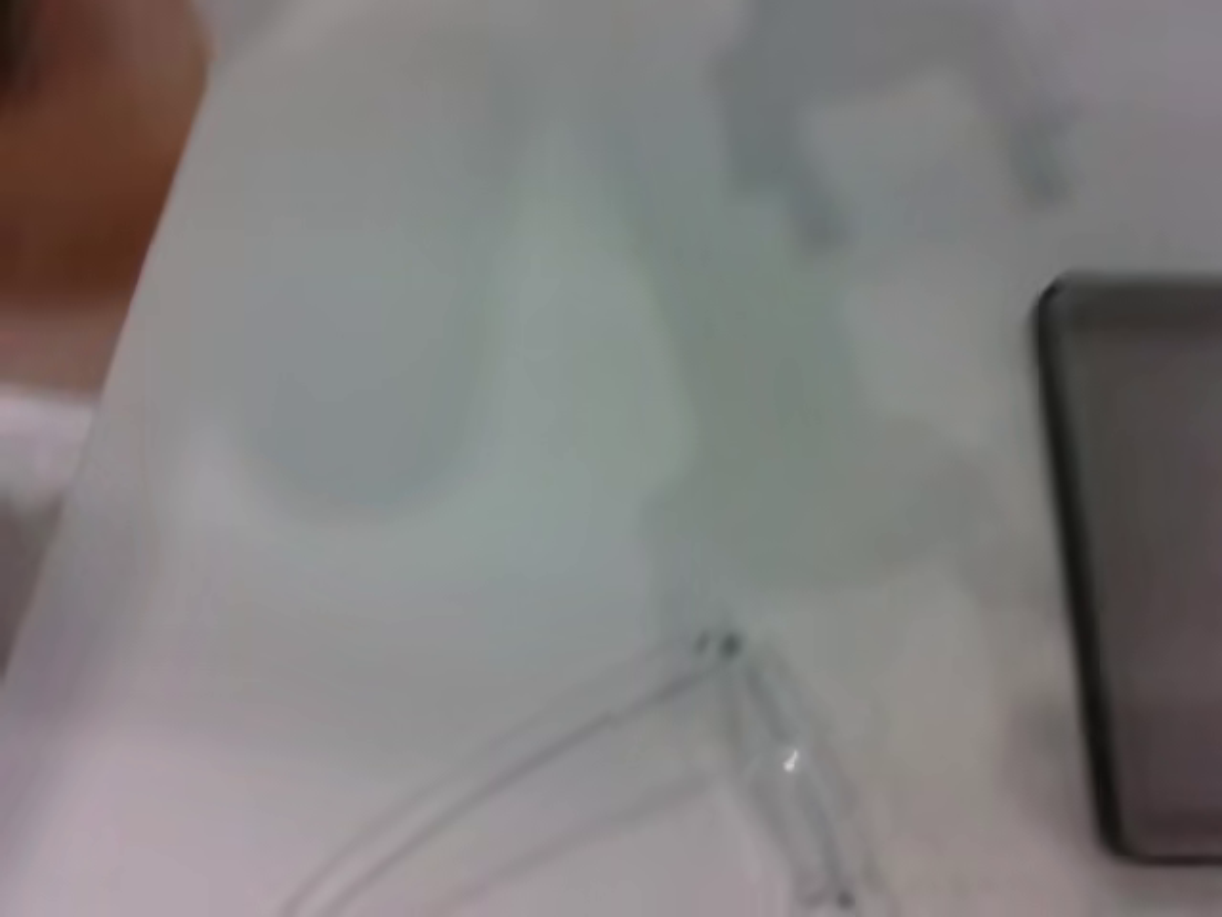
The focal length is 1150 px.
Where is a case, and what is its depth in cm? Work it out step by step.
Location: (1140, 575)
Edges: (1128, 276), (1128, 858)
Size in pixels = 858 - 276 = 582 px
True size ≈ 17.2 cm
Distance = focal length * true size / size in pixels = 1150 * 17.2 / 582 = 34.0 cm
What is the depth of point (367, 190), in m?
0.370
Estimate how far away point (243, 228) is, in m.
0.363
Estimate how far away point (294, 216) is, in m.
0.365
